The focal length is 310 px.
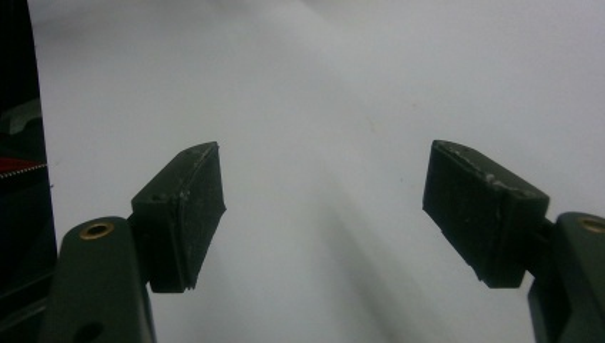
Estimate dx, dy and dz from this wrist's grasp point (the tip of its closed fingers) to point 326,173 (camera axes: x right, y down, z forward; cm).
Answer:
(0.6, -0.7, 7.2)

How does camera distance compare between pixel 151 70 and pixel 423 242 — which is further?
pixel 151 70

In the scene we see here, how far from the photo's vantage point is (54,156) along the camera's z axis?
220 mm

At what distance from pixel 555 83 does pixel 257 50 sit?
0.22 meters

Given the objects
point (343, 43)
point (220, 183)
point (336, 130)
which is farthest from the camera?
point (343, 43)

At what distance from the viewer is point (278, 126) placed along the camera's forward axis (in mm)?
208

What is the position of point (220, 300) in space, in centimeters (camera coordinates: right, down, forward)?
(-3.8, 6.1, 14.7)

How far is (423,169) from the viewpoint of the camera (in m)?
0.18

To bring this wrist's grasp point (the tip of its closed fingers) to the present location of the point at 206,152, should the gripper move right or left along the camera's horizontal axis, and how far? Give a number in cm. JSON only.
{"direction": "left", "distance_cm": 3.9}

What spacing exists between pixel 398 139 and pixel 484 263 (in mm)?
122

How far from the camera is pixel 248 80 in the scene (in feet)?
0.78

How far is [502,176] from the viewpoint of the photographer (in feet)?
0.26

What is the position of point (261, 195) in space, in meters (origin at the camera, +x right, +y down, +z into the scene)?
(-0.023, 0.013, 0.181)

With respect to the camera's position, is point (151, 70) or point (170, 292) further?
point (151, 70)

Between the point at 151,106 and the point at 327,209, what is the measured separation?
0.16 metres

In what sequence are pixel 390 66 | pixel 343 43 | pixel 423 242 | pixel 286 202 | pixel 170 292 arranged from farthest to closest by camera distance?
1. pixel 343 43
2. pixel 390 66
3. pixel 286 202
4. pixel 423 242
5. pixel 170 292

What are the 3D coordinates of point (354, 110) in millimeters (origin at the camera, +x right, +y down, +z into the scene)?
(36, -41, 208)

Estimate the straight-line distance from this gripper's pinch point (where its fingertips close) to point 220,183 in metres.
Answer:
0.04

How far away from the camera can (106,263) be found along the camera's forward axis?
63 mm

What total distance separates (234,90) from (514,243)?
20.5 cm

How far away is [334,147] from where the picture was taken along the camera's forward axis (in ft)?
0.64

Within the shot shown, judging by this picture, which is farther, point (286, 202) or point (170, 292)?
point (286, 202)

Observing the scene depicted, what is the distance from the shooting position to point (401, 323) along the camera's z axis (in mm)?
135

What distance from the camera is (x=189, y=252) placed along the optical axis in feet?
0.26

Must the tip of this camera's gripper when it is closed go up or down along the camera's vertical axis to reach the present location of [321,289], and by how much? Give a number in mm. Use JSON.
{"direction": "down", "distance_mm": 47}

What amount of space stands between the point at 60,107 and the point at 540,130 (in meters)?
0.35

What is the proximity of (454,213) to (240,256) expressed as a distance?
0.11m
